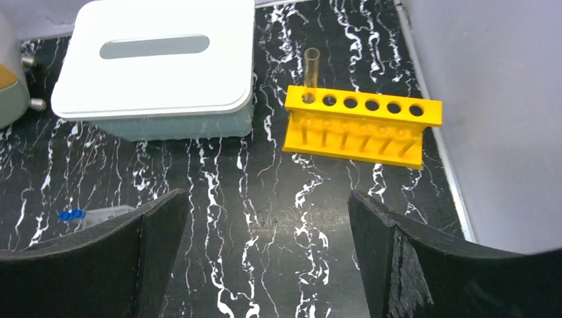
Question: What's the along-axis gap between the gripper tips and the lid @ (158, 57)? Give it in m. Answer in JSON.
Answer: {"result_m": 0.300}

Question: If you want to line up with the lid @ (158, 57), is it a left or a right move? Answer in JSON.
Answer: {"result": "left"}

